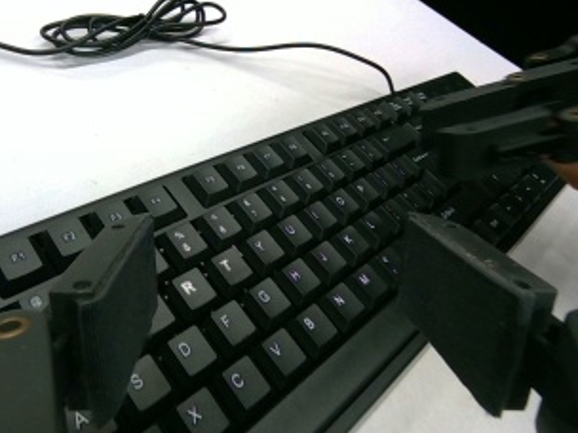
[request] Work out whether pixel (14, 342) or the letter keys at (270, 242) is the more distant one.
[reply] the letter keys at (270, 242)
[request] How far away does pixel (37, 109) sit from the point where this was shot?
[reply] about 8.1 inches
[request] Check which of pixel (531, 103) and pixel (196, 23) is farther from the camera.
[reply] pixel (196, 23)
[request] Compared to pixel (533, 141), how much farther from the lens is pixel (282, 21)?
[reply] about 7.6 inches
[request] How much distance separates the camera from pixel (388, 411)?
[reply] about 7.0 inches
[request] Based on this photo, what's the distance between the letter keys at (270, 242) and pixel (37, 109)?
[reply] about 5.7 inches
